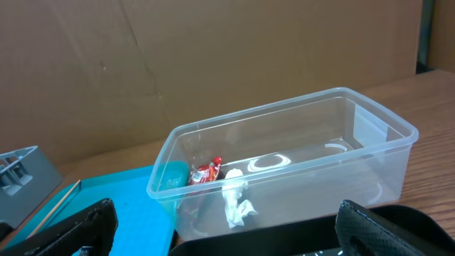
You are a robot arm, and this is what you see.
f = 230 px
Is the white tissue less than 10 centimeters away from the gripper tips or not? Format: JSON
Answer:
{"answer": false}
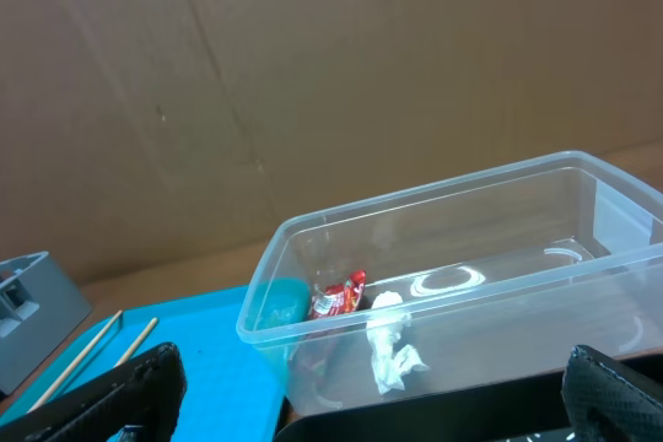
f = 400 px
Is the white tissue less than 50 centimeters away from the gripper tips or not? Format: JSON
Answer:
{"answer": true}
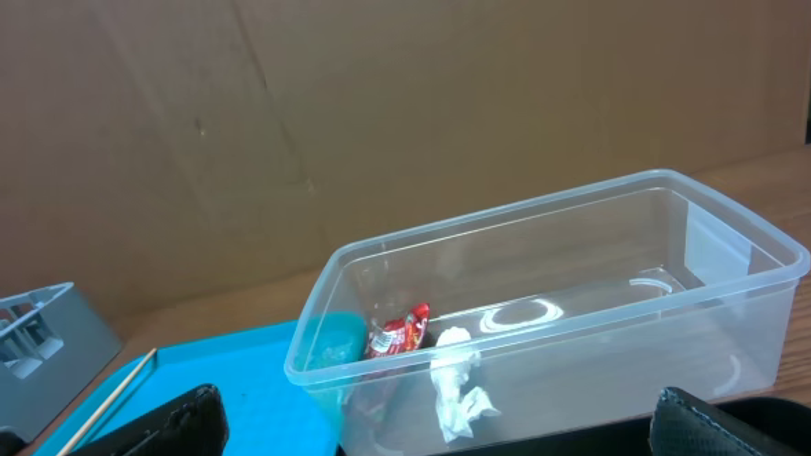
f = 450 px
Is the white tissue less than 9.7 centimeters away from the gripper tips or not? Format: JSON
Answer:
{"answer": false}
